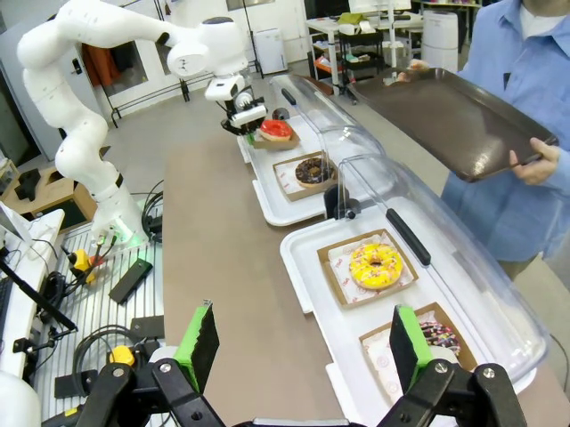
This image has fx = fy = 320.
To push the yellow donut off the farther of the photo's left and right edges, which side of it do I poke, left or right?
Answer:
right
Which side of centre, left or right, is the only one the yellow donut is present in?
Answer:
right
